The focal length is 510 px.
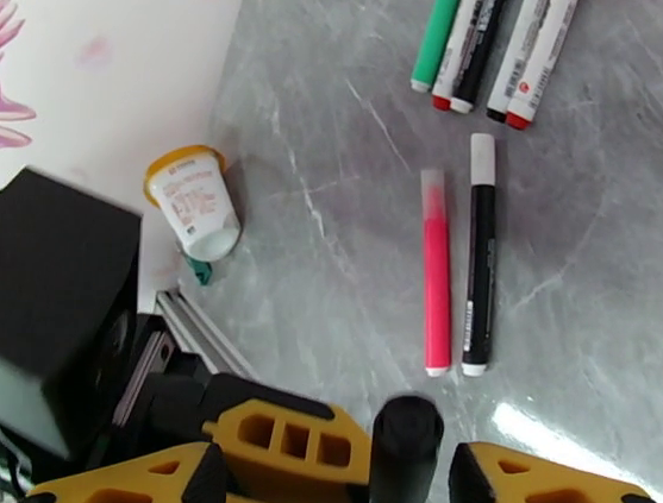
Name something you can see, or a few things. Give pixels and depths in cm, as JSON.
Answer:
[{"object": "orange-rimmed cup", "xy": [189, 202], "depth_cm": 51.0}, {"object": "pink-red pen", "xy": [436, 269], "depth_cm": 31.3}, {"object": "black pen", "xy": [481, 257], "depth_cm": 28.6}]

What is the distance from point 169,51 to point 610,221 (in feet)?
1.936

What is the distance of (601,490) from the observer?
0.215 ft

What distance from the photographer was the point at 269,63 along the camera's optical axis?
520mm

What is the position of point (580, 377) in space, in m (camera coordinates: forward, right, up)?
(0.242, 0.134, -0.070)

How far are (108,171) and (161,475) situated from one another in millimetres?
640

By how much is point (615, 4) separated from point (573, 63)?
0.154 ft

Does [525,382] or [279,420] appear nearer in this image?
[279,420]

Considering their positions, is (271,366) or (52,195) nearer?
(52,195)

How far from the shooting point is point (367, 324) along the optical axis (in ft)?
1.239

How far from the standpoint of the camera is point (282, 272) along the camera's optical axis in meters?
0.470

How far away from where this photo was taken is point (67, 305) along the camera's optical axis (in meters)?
0.073

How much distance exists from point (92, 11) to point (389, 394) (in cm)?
57.2

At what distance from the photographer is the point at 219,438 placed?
13.5cm

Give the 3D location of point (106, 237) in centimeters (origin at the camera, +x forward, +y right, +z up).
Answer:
(8.5, -4.1, 0.2)

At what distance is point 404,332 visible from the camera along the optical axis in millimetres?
347

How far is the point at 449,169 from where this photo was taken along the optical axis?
324 mm

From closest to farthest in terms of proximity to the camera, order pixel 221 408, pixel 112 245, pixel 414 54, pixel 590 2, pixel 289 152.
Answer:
pixel 112 245, pixel 221 408, pixel 590 2, pixel 414 54, pixel 289 152
